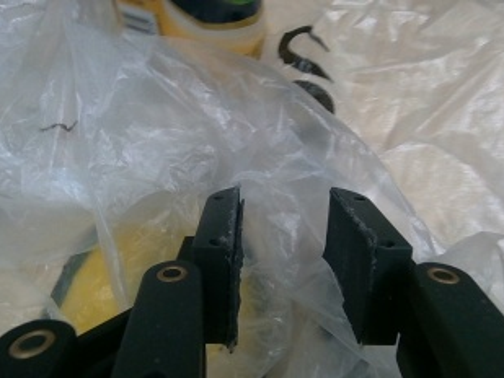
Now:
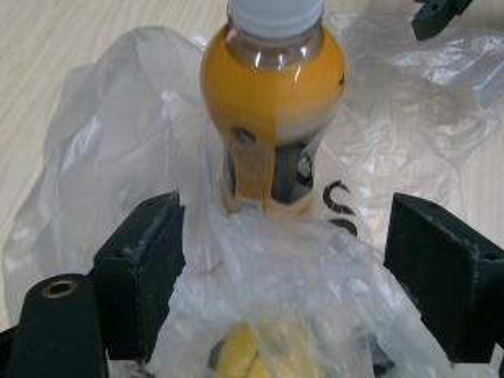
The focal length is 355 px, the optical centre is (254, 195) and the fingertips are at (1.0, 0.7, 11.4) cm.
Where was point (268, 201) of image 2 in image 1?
[163, 9]
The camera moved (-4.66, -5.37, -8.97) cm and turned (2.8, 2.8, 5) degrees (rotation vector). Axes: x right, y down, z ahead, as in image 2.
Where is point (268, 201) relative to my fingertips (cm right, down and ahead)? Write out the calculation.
Same point in image 1: (163, 9)
Lens distortion: small
Corrected for the turn = (163, 9) rotated by (-2.8, -2.8, -5) degrees = (132, 37)
Disparity in y = 37 - 201 = -164 px
Pixels from centre = 37 - 195 = -158 px
Depth = (focal length * move down - pixels from centre * move ahead) / disparity = (355 * (-5.37) - (-158) * (-8.97)) / (-164) = (-1906.35 - 1417.26) / (-164) = -3323.61 / (-164) = 20.3 cm
Right of the camera = (x - centre x) * depth / focal length = (268 - 254) * 20.3 / 355 = 0.8 cm
Down from the camera = (y - centre y) * depth / focal length = (201 - 195) * 20.3 / 355 = 0.3 cm
From the fingertips = (right, down, depth) - fingertips = (0.8, 0.3, 20.3) - (1.0, 0.7, 11.4) = (-0.2, -0.4, 8.9) cm
Between the fingers? no
